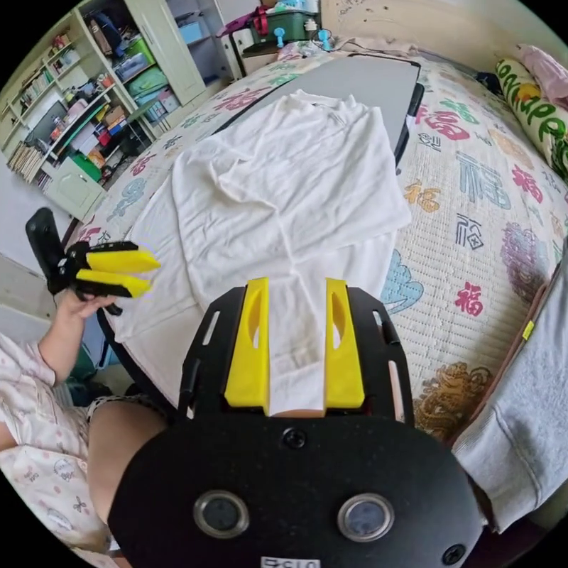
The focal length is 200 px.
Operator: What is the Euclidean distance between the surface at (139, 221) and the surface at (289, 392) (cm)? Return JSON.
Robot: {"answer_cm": 60.8}
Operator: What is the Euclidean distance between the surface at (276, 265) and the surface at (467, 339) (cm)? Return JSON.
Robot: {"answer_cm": 35.7}
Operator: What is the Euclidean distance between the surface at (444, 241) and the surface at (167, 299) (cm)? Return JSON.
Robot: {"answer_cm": 56.1}
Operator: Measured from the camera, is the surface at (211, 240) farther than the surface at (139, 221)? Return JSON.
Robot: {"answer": false}
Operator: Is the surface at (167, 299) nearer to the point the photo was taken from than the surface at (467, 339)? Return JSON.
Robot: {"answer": false}
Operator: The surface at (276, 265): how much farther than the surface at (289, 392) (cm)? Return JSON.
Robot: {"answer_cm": 5.9}
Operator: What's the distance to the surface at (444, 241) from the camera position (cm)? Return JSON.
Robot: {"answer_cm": 30.4}
